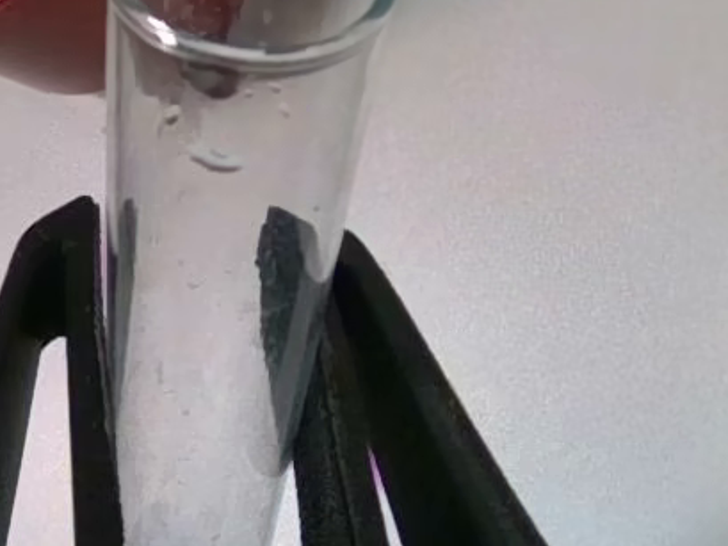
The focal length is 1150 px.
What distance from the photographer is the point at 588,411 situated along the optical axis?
278 mm

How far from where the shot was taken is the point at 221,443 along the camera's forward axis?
11.2 cm

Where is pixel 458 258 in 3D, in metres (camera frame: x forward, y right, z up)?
(0.293, 0.021, 0.003)

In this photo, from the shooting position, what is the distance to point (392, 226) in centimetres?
30.0

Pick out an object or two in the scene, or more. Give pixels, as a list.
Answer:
- blue tube (214,326)

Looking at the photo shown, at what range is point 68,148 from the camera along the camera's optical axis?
1.108 ft

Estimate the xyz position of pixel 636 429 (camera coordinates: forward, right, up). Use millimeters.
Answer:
(274, 58, -35)

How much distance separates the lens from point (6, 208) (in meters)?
0.344

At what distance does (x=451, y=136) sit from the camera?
29.8 centimetres

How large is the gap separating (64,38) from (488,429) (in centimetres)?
13.7

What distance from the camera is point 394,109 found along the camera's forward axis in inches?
11.94

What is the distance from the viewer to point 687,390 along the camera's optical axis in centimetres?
27.2
